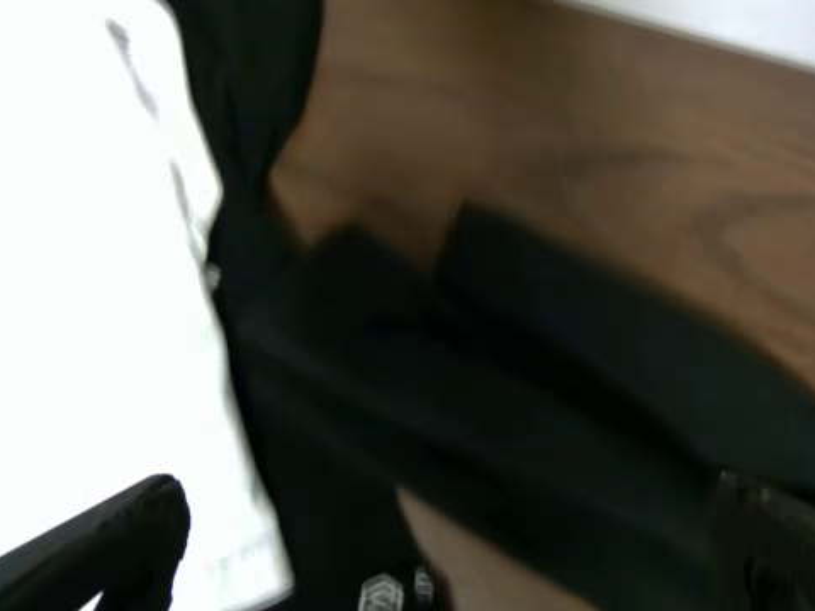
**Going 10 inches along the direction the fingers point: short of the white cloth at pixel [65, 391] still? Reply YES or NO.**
NO

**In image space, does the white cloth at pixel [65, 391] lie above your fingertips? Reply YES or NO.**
YES

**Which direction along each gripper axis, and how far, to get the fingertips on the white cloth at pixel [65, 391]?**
5.9 inches left; 2.0 inches down; 4.2 inches forward

